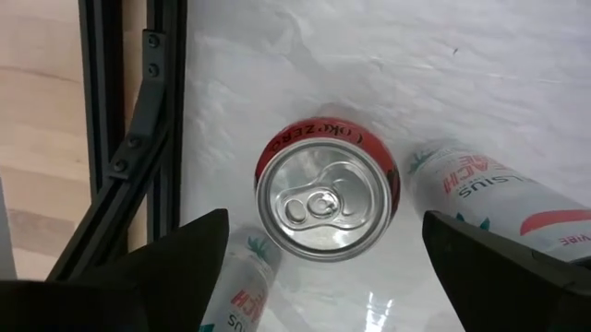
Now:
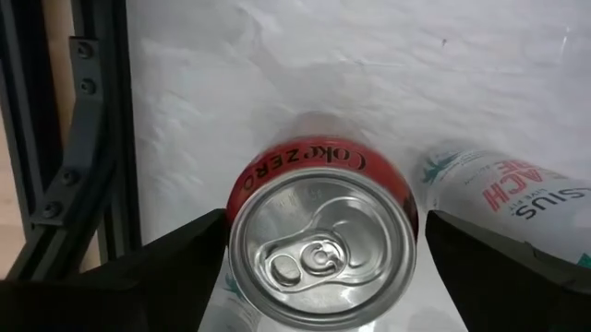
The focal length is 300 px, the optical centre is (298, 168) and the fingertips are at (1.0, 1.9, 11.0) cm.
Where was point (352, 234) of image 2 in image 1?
[346, 190]
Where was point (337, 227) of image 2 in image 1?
[336, 183]
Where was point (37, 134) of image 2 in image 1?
[108, 106]
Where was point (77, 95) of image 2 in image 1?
[143, 76]
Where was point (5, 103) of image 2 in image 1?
[87, 79]
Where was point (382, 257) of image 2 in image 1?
[367, 209]
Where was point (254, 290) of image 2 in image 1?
[271, 225]
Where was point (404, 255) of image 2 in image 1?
[383, 210]
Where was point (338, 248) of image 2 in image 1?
[335, 198]
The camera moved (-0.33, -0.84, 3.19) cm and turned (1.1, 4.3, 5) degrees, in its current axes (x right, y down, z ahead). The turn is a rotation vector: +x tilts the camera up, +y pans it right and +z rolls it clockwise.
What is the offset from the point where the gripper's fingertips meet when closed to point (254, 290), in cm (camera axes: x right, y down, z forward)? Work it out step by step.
In image 1: (271, 225)
Lens distortion: small
With the camera's turn undone = (271, 225) rotated by (-1.1, -4.3, -5) degrees = (253, 235)
Parallax in y = 235 - 290 = -55 px
Pixels from centre = 235 - 168 = 67 px
Depth = (focal length × move down - pixels from centre × move ahead) / parallax = (300 × (-0.84) - 67 × 3.19) / (-55) = (-252 - 213.73) / (-55) = -465.73 / (-55) = 8.5 cm
Right of the camera = (x - centre x) × depth / focal length = (254 - 298) × 8.5 / 300 = -1.2 cm
Down from the camera = (y - centre y) × depth / focal length = (290 - 168) × 8.5 / 300 = 3.5 cm
Offset = (right, down, depth) - fingertips = (-1.2, 3.5, 8.5) - (1.0, 1.9, 11.0) = (-2.2, 1.6, -2.5) cm
Between the fingers? maybe
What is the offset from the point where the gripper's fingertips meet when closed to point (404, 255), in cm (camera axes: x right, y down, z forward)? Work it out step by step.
In image 1: (383, 210)
Lens distortion: small
With the camera's turn undone = (383, 210) rotated by (-1.1, -4.3, -5) degrees = (363, 209)
Parallax in y = 209 - 255 = -46 px
Pixels from centre = 209 - 168 = 41 px
Depth = (focal length × move down - pixels from centre × move ahead) / parallax = (300 × (-0.84) - 41 × 3.19) / (-46) = (-252 - 130.79) / (-46) = -382.79 / (-46) = 8.3 cm
Right of the camera = (x - centre x) × depth / focal length = (404 - 298) × 8.3 / 300 = 2.9 cm
Down from the camera = (y - centre y) × depth / focal length = (255 - 168) × 8.3 / 300 = 2.4 cm
Offset = (right, down, depth) - fingertips = (2.9, 2.4, 8.3) - (1.0, 1.9, 11.0) = (1.9, 0.5, -2.7) cm
Between the fingers? maybe
